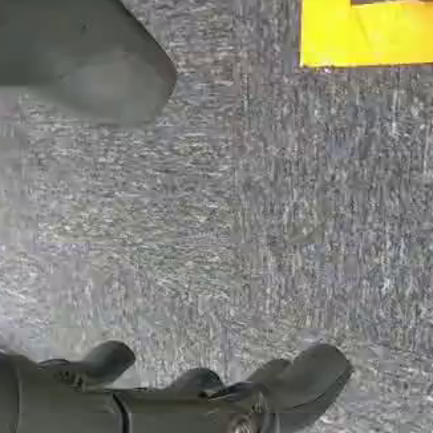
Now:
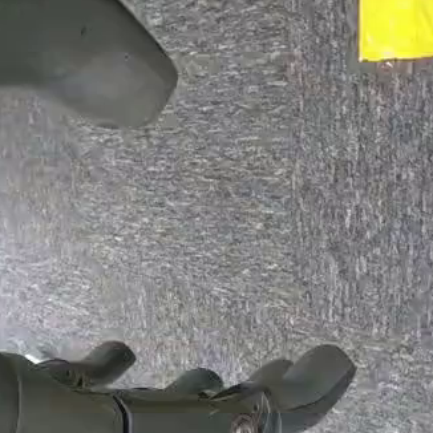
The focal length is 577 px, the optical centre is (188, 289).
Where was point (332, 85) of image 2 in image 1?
[274, 88]
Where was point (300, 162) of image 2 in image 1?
[243, 159]
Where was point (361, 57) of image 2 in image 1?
[302, 63]
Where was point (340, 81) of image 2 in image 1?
[282, 84]
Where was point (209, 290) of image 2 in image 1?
[154, 280]
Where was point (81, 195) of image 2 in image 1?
[31, 183]
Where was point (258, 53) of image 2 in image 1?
[206, 53]
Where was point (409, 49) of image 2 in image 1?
[346, 58]
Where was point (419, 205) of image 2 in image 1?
[350, 205]
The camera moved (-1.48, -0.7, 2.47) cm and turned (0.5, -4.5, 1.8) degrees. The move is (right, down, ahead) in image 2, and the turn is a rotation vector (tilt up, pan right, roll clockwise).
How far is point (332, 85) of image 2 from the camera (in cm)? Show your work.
In image 1: (274, 88)
Lens distortion: small
Corrected for the turn = (274, 88) rotated by (-0.5, 4.5, -1.8) degrees = (314, 87)
Shift in x = 314 - 332 = -18 px
Pixels from centre = 314 - 188 = 126 px
Depth = (focal length * move right - pixels from centre * move ahead) / shift = (577 * (-1.48) - 126 * 2.47) / (-18) = (-853.96 - 311.22) / (-18) = -1165.18 / (-18) = 64.7 cm
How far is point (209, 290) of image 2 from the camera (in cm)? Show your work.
In image 1: (154, 280)
Lens distortion: small
Corrected for the turn = (154, 280) rotated by (-0.5, 4.5, -1.8) degrees = (199, 285)
Shift in x = 199 - 209 = -10 px
Pixels from centre = 199 - 188 = 11 px
Depth = (focal length * move right - pixels from centre * move ahead) / shift = (577 * (-1.48) - 11 * 2.47) / (-10) = (-853.96 - 27.17) / (-10) = -881.13 / (-10) = 88.1 cm
